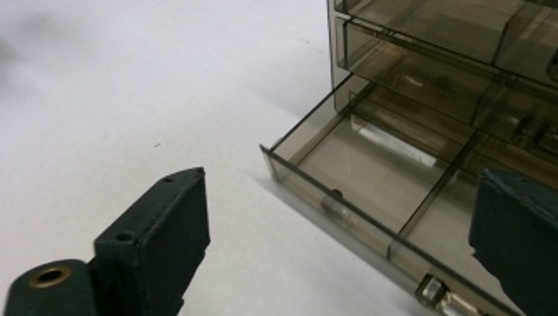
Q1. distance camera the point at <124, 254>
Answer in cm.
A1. 6.4 centimetres

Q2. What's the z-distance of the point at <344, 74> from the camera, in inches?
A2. 8.1 inches

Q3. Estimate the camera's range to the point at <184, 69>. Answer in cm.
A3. 29.1 centimetres

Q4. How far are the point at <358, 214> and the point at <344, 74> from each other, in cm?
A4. 8.9 centimetres

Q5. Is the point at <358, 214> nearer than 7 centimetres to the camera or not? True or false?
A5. false

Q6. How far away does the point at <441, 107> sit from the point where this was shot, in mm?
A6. 166 millimetres

